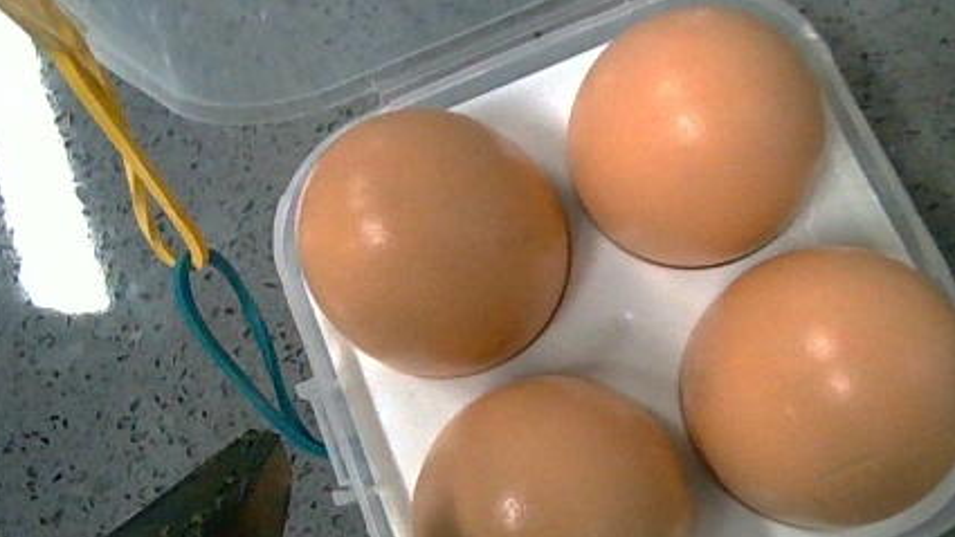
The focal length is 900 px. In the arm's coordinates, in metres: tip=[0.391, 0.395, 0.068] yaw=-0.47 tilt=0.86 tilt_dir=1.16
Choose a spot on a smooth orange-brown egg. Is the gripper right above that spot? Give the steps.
Smooth orange-brown egg: pixel (551, 515)
Spot straight below the gripper: (631, 479)
Gap right in the picture ≈ -0.010 m
Gap up in the picture ≈ -0.005 m
Picture right, in the arm's axes = (cos(yaw), sin(yaw)) = (cos(-0.47), sin(-0.47)) = (0.892, -0.453)
Picture up, in the arm's axes = (-sin(yaw), cos(yaw)) = (0.453, 0.892)
Move = gap right × picture right + gap up × picture up = -0.010 × (0.892, -0.453) + (-0.005) × (0.453, 0.892) = (-0.011, 0.000) m
New position = tip + move = (0.391, 0.395) + (-0.011, 0.000) = (0.380, 0.395) m
Distance to move = √((-0.011)² + 0.000²) = 0.011 m
Lined up (within 0.02 m)? 0.011 < 0.02, so yes
